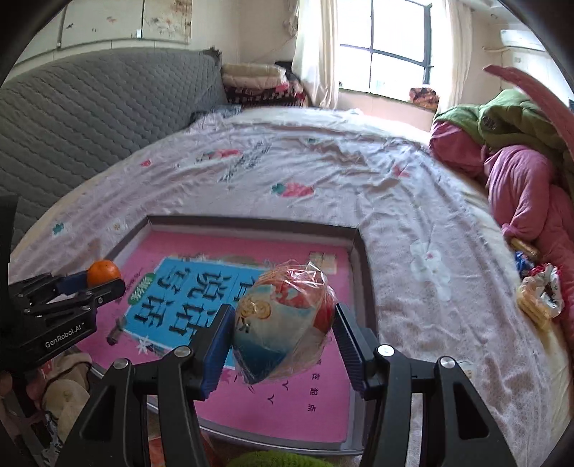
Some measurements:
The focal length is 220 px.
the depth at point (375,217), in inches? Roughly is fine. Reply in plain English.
The camera is separated from point (375,217) by 13 inches.

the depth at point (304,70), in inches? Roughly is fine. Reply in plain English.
The camera is separated from point (304,70) by 71 inches.

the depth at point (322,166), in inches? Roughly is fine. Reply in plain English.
The camera is separated from point (322,166) by 18 inches.

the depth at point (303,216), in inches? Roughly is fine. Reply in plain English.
The camera is separated from point (303,216) by 13 inches.

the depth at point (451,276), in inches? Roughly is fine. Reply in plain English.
The camera is separated from point (451,276) by 9 inches.

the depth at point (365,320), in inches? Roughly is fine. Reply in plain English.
The camera is separated from point (365,320) by 7 inches.

